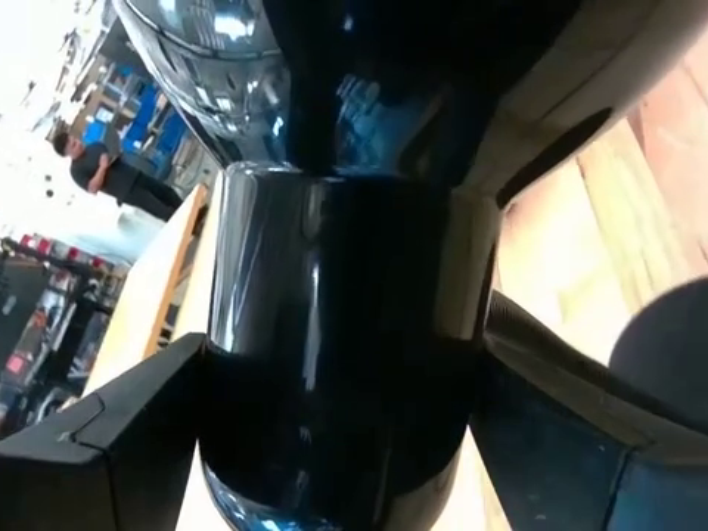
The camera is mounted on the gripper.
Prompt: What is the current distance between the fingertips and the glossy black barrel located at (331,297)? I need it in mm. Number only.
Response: 37

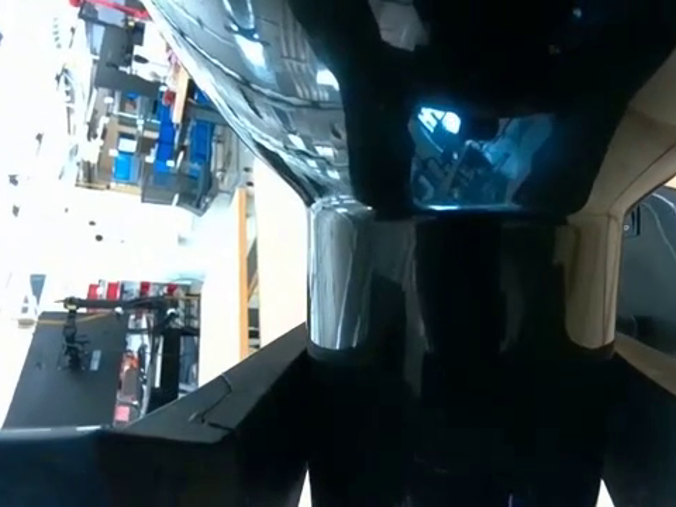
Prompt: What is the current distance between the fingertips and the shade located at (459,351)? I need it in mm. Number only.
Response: 38

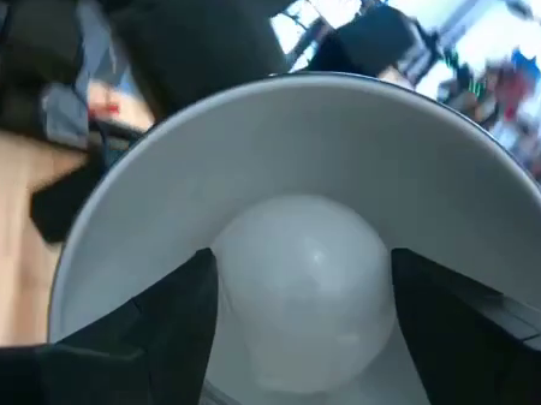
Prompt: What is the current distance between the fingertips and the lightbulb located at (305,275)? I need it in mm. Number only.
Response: 5

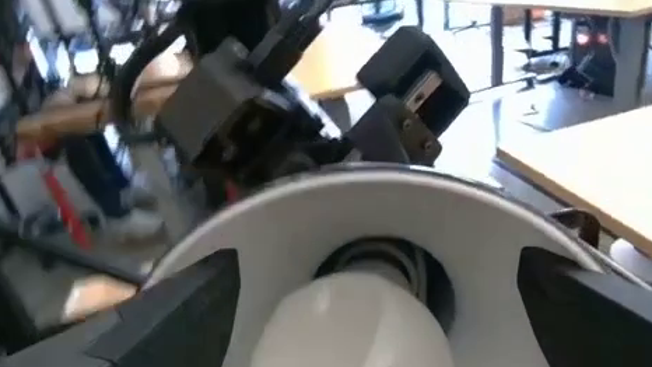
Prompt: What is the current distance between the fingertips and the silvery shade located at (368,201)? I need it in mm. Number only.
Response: 19

